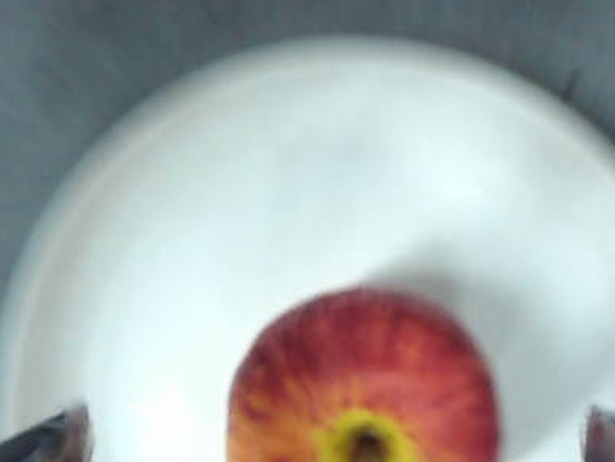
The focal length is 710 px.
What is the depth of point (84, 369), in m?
0.218
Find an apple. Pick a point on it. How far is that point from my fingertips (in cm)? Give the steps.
Where the fingertips would meet: pixel (342, 425), depth ≈ 13.4 cm
Apple: pixel (364, 412), depth ≈ 15.3 cm
Ahead = object depth - fingertip depth = 15.3 - 13.4 = 1.9 cm
Right of the fingertips ≈ 0.5 cm
Down from the fingertips ≈ 0.1 cm
Total distance = √(ahead² + right² + down²) = √(1.9² + 0.5² + 0.1²) = 2.0 cm
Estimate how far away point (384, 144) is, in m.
0.206
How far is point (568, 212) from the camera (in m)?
0.195
